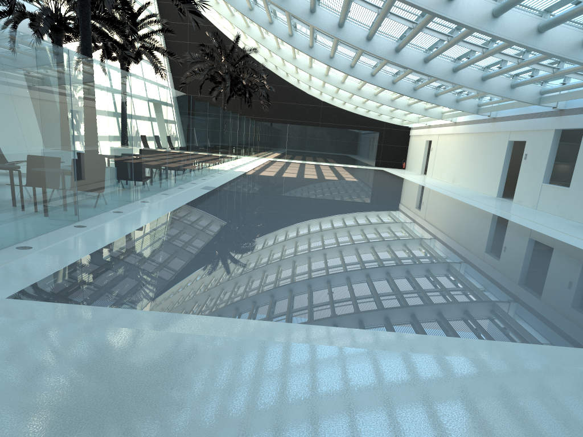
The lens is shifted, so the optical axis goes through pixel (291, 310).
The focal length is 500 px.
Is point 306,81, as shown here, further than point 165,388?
Yes

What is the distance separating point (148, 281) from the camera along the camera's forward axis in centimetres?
569

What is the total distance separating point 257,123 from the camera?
119ft

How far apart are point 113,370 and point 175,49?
4085 cm

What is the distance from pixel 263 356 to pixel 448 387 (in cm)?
142

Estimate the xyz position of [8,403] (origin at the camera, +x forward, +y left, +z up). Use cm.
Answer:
(299, 170, -56)

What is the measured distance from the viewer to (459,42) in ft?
41.7

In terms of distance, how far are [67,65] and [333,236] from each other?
516cm

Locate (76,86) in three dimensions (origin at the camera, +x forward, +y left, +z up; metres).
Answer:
(7.96, 3.46, 3.60)

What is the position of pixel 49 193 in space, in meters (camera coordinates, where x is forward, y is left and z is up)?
(7.43, 3.62, 1.76)

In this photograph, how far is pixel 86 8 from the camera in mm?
10416

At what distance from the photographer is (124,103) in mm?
10124

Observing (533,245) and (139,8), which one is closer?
(533,245)

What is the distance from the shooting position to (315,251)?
26.1 feet

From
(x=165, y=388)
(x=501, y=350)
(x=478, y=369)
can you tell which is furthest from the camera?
(x=501, y=350)

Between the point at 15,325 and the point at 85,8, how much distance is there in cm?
926

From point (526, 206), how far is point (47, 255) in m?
16.6

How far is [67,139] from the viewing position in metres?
7.83

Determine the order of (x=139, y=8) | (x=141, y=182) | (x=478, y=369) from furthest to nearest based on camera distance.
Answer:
1. (x=139, y=8)
2. (x=141, y=182)
3. (x=478, y=369)

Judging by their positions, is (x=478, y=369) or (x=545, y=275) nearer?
(x=478, y=369)

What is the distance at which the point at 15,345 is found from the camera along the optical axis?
3.73m

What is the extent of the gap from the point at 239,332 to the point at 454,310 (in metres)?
2.60

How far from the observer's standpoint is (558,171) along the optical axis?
18224mm
